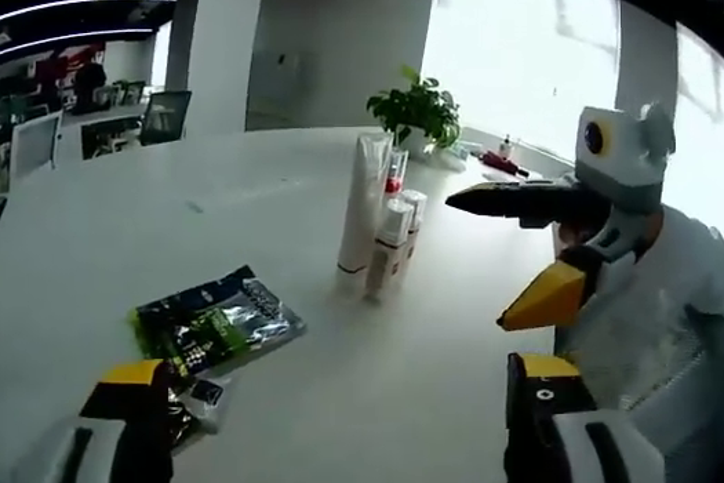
Q1. Am I right that the tall white tube at pixel (364,202) is wider than 2cm?
[A] Yes
[B] No
A1. A

Q2. Give the 3D distance separating the white round table at pixel (141,211) and the small shiny packet at pixel (203,399).
[A] 76cm
[B] 39cm
[C] 299cm
[D] 151cm
A2. B

Q3. If I'm looking through this camera, how far away is the tall white tube at pixel (364,202)?
[A] 29cm
[B] 16cm
[C] 8cm
[D] 5cm
A3. A

Q4. Can you estimate how far the potted plant at pixel (418,109) is from the tall white tube at pixel (364,202)?
[A] 387cm
[B] 88cm
[C] 184cm
A4. B

